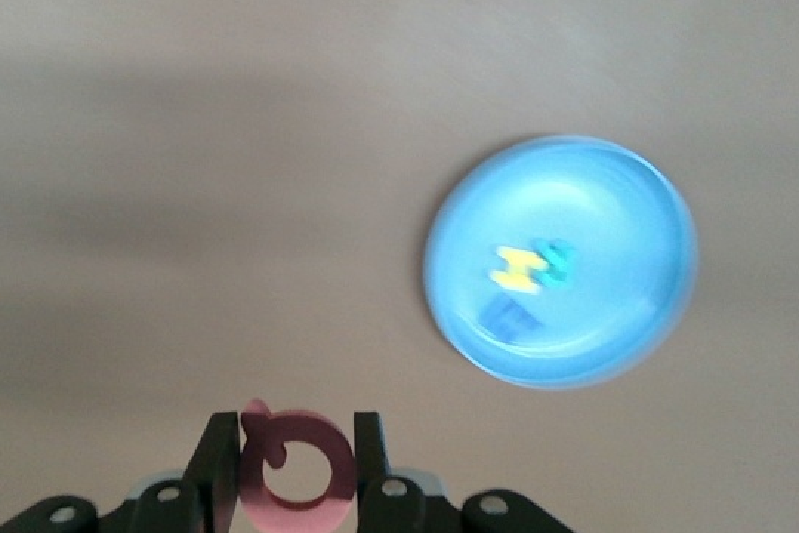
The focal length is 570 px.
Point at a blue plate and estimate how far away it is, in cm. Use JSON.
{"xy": [561, 250], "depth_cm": 44.6}
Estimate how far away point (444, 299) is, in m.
0.448
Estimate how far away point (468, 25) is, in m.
0.409
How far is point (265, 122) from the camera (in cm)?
42.8
